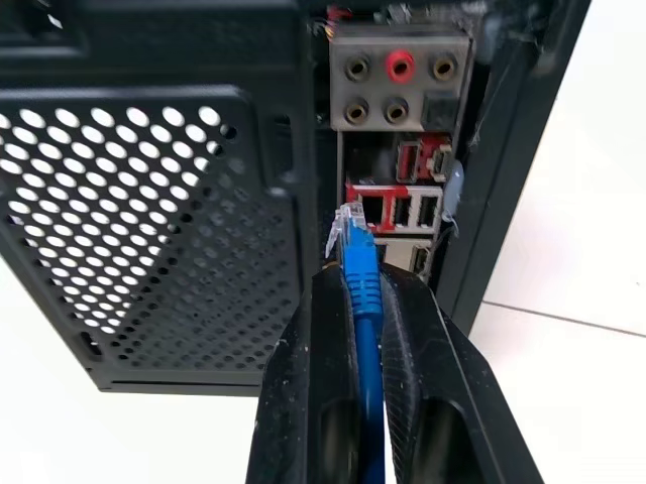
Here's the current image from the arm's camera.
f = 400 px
Give an estimate of the distance between pixel (x=503, y=225) and the port seen at (x=372, y=211). A rough figure will do. Say it as you would aloud. Five centimetres
What's the 3D distance pixel (x=252, y=445) to pixel (x=157, y=258)? A rough figure will do. Say it as you would aloud. Eleven centimetres
Is the port seen at (x=372, y=211) less than 30 centimetres out from the lens? Yes or no? Yes
Tell me the distance from the camera to pixel (x=471, y=93). A rough figure will do. Say it as you would aloud. Eleven centimetres
Need depth of pixel (x=357, y=242) from the camera. A rough figure will do. Say it as you would aloud. Nine centimetres
the depth at pixel (x=148, y=83)? A rough figure will do. Say it as you would aloud. Eleven centimetres
